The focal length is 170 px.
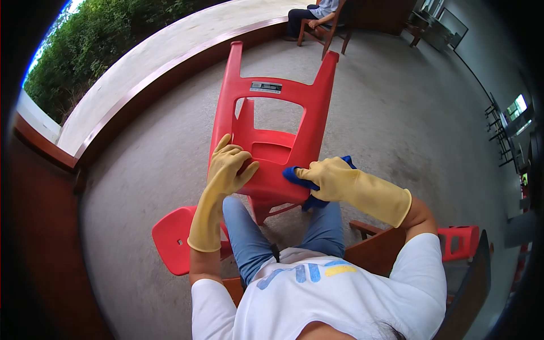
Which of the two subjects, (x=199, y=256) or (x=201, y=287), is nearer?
(x=201, y=287)

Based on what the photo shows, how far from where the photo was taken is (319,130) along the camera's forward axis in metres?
0.43

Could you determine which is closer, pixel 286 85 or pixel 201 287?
pixel 201 287

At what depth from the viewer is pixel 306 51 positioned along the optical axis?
1.82 m

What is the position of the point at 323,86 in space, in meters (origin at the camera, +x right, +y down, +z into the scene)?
(0.130, -0.238, 0.431)

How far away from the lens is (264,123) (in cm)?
138.8

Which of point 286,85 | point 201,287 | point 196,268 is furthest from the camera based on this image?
point 286,85

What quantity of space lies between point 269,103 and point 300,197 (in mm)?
1253

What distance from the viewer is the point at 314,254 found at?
47.4cm

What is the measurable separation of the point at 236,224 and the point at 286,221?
0.58m

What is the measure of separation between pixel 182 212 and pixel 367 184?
71.7 cm

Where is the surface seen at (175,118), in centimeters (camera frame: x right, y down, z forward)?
(-99.6, -52.6, 143.1)

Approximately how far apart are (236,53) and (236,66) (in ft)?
0.20

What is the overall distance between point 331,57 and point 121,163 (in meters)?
2.00

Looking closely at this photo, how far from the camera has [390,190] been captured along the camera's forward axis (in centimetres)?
30.2

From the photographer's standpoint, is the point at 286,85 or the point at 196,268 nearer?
the point at 196,268

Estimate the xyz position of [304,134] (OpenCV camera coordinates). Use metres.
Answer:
(0.064, -0.089, 0.407)

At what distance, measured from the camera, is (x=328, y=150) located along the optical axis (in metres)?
1.31

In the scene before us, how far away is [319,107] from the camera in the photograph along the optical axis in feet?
1.39

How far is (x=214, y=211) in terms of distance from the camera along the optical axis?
0.35 metres

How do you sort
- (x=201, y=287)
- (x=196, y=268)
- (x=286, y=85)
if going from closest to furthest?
(x=201, y=287)
(x=196, y=268)
(x=286, y=85)

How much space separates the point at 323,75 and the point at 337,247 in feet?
1.93

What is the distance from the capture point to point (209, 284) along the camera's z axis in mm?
272
